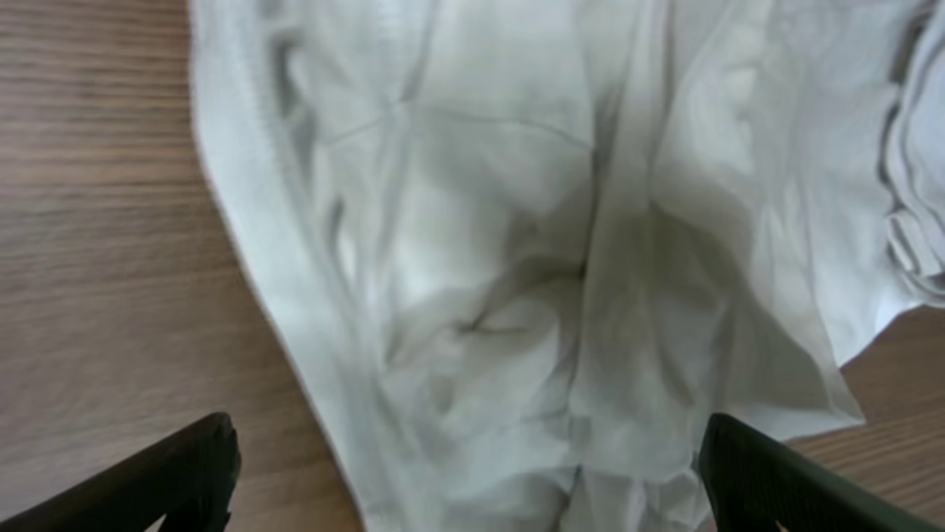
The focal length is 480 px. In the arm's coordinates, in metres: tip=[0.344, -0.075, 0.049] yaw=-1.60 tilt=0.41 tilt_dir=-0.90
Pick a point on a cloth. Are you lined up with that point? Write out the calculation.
Cloth: pixel (555, 200)
Where the gripper would land: (408, 337)
Offset right in the picture ≈ 0.051 m
Offset up in the picture ≈ 0.043 m
Picture right, in the arm's axes = (cos(yaw), sin(yaw)) = (cos(-1.60), sin(-1.60)) = (-0.029, -1.000)
Picture up, in the arm's axes = (-sin(yaw), cos(yaw)) = (1.000, -0.029)
Move = offset right · picture right + offset up · picture up = 0.051 · (-0.029, -1.000) + 0.043 · (1.000, -0.029) = (0.042, -0.052) m
Target = tip + move = (0.344, -0.075) + (0.042, -0.052) = (0.386, -0.127) m
Distance to move = √(0.042² + (-0.052)²) = 0.067 m
Lined up (within 0.02 m)? 0.067 ≥ 0.02, so no
